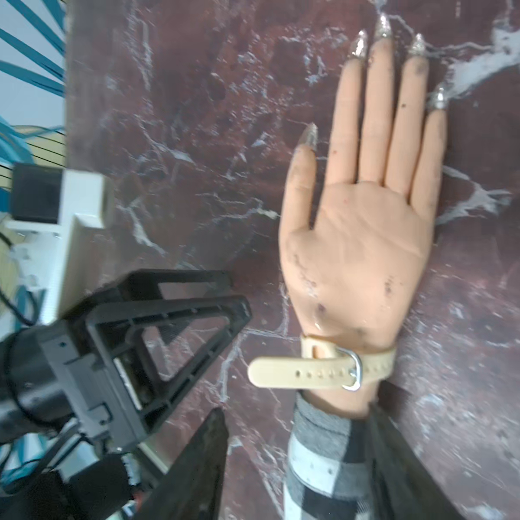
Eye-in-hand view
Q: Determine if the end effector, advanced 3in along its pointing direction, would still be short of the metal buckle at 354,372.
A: no
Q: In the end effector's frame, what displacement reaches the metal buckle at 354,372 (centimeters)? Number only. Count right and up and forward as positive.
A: [+3.0, -3.1, +4.9]
